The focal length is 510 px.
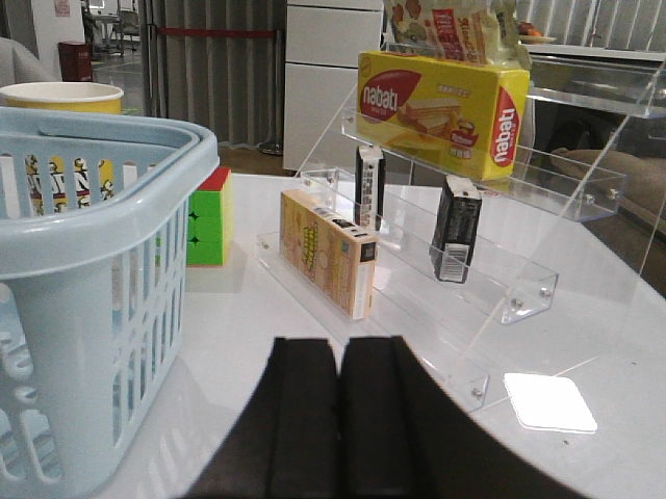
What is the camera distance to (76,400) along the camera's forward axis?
261 mm

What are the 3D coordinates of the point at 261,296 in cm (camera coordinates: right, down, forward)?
(-7.0, 6.1, 52.5)

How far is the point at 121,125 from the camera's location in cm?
38.9

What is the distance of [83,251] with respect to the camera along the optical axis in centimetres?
20.8

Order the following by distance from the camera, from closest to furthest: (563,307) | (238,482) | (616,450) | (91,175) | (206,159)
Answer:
(238,482) < (206,159) < (616,450) < (91,175) < (563,307)

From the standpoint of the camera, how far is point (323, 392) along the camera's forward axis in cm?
9.4

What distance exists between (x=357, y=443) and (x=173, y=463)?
0.289 metres

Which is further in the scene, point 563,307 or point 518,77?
point 563,307

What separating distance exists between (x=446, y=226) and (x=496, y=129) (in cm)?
9.6

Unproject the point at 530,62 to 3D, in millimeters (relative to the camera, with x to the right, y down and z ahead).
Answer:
(175, -153, 452)

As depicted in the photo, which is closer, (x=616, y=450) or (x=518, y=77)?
(x=616, y=450)

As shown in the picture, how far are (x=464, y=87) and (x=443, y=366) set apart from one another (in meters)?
0.237

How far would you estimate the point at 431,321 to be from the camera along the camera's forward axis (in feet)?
1.648

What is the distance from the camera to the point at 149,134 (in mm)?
390

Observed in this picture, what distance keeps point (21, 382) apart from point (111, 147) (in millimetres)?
201

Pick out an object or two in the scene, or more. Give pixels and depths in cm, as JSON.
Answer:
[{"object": "tissue", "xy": [456, 228], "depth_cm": 39.5}, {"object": "yellow nabati box", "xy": [443, 105], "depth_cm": 45.9}, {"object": "puzzle cube", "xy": [209, 219], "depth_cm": 55.6}, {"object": "yellow-brown packet", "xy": [328, 250], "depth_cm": 49.8}]

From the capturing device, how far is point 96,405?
273 millimetres

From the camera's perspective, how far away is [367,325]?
0.486 m
